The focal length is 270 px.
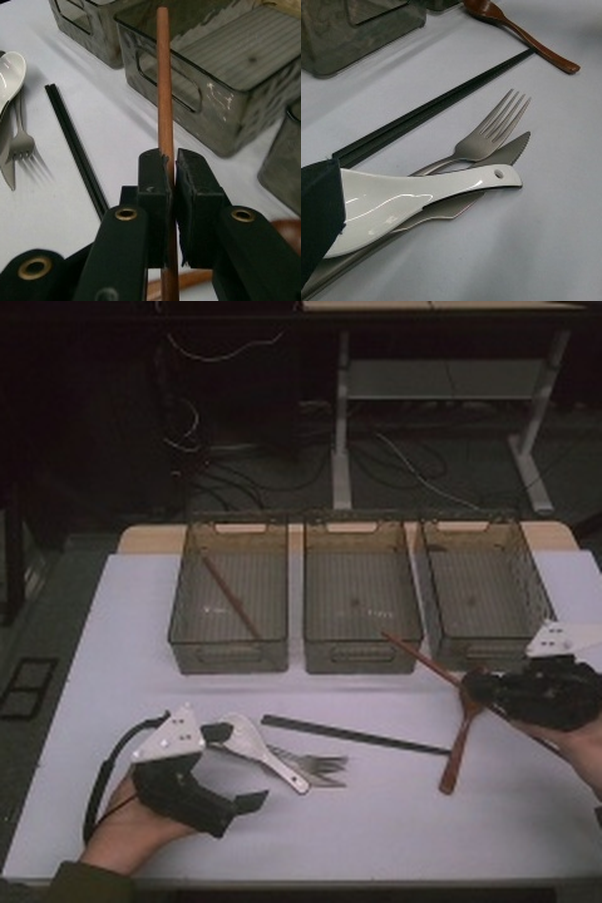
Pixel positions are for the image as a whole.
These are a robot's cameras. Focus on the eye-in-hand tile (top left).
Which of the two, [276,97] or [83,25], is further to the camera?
[83,25]

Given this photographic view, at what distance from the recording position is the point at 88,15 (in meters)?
0.293

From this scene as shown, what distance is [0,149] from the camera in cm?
26.1

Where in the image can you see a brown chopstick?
(164, 94)

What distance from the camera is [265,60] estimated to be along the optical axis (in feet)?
1.025

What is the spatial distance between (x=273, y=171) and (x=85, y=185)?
149 millimetres

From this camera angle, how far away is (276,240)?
61mm

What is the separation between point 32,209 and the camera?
22.4cm

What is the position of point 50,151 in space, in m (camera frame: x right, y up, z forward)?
(-0.097, -0.001, 0.260)

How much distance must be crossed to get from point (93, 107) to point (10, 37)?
221 mm

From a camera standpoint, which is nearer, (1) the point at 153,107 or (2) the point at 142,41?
(2) the point at 142,41

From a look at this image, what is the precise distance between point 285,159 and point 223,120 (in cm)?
5.1

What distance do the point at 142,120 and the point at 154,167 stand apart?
0.616ft

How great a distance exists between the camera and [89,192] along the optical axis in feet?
0.748

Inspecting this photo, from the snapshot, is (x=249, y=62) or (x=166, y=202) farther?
(x=249, y=62)

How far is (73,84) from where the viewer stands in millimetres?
319

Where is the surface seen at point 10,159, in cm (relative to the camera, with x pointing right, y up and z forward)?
(-13.4, -0.9, 25.5)

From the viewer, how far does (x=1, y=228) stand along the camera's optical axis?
216 millimetres
